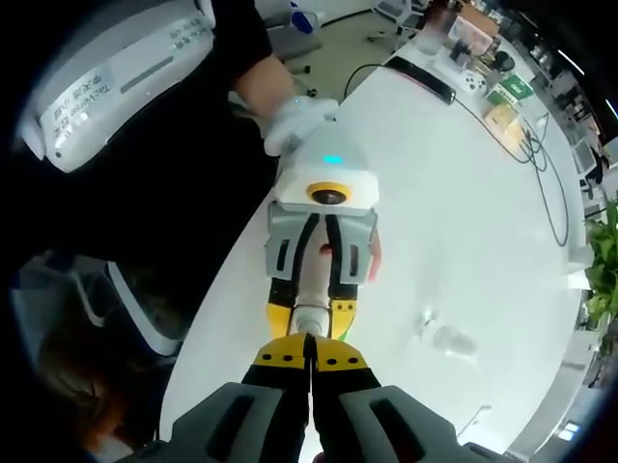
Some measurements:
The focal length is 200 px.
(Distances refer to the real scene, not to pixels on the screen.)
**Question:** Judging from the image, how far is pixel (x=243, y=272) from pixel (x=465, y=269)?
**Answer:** 304mm

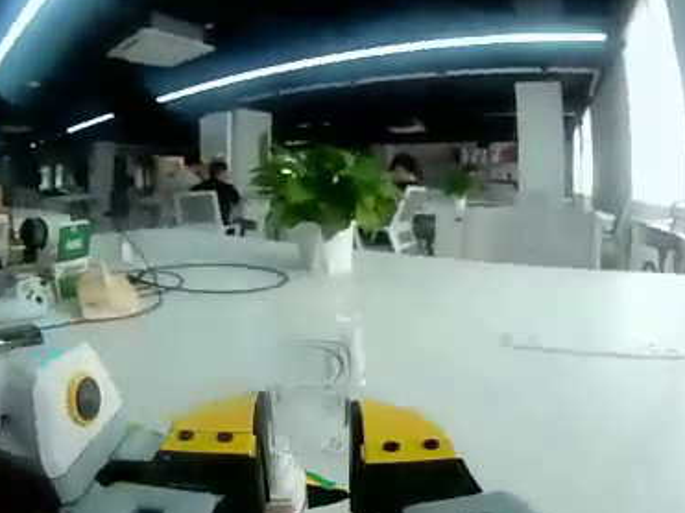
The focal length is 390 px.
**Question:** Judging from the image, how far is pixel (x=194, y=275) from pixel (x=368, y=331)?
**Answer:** 502mm

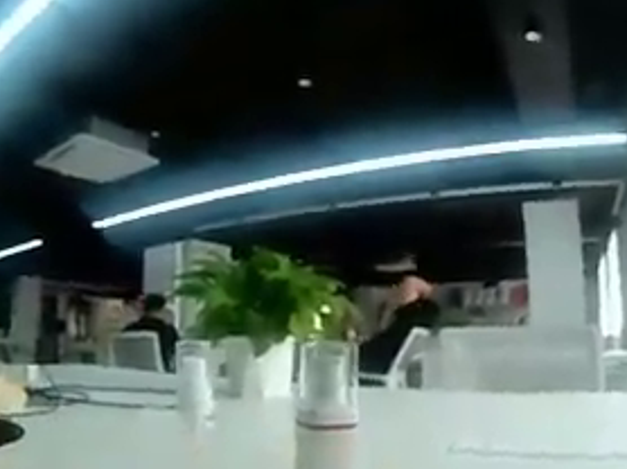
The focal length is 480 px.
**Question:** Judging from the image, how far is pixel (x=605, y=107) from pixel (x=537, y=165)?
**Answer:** 1149mm

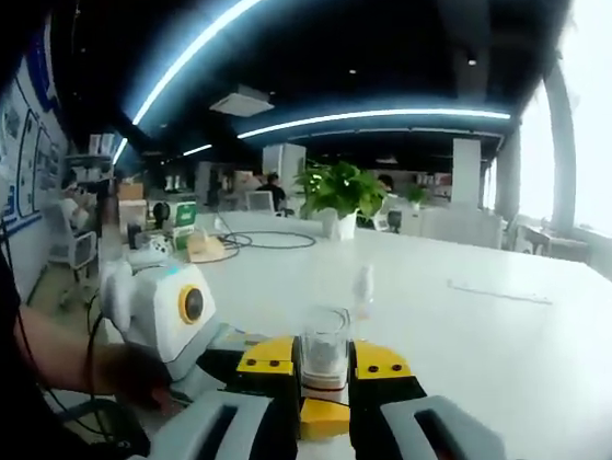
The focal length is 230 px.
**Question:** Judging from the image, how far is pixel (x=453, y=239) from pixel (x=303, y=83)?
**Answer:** 3063mm

